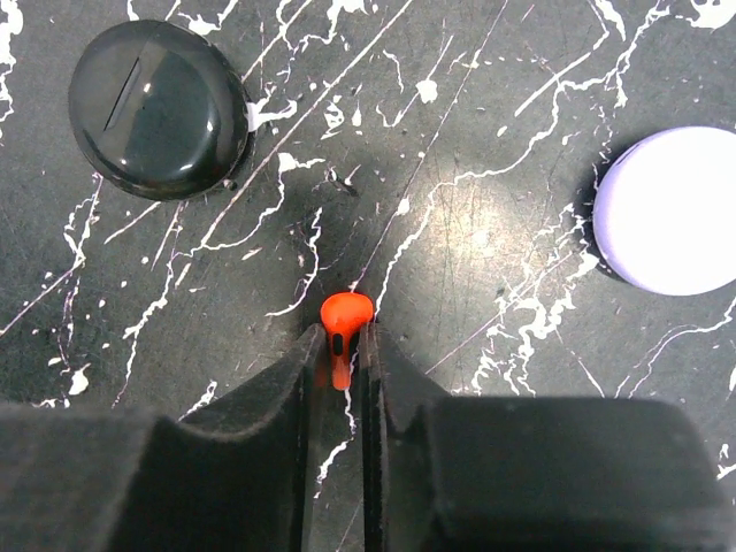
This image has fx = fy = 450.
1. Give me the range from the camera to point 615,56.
about 13.8 cm
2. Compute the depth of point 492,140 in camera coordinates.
about 14.2 cm
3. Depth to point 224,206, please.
about 14.6 cm
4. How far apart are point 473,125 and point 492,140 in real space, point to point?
about 0.8 cm
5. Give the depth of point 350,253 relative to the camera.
about 14.9 cm
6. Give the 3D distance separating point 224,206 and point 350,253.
about 4.3 cm
